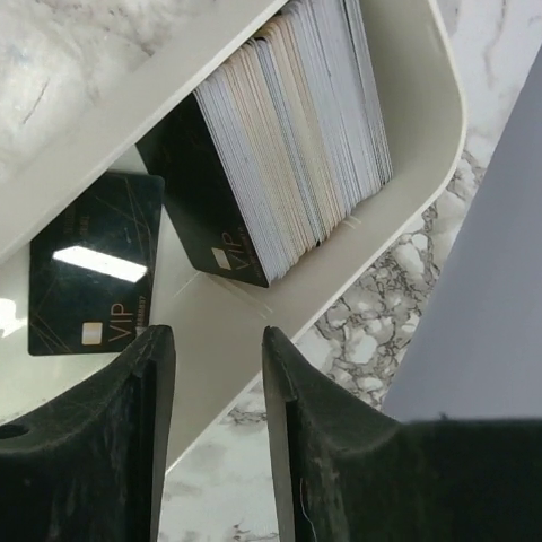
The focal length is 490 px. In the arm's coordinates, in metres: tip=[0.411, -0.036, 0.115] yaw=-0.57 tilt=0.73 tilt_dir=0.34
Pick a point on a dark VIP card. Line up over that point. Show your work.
Dark VIP card: pixel (96, 245)
Where the gripper would land: (133, 266)
Offset right in the image ≈ -0.015 m
Offset up in the image ≈ 0.012 m
Image right, in the arm's axes = (cos(yaw), sin(yaw)) = (cos(-0.57), sin(-0.57)) = (0.842, -0.540)
Image up, in the arm's axes = (-sin(yaw), cos(yaw)) = (0.540, 0.842)
Move = offset right × image right + offset up × image up = -0.015 × (0.842, -0.540) + 0.012 × (0.540, 0.842) = (-0.006, 0.018) m
New position = tip + move = (0.411, -0.036) + (-0.006, 0.018) = (0.405, -0.018) m
Distance to move = √((-0.006)² + 0.018²) = 0.019 m
Already lined up (within 0.02 m)? 0.019 < 0.02, so yes
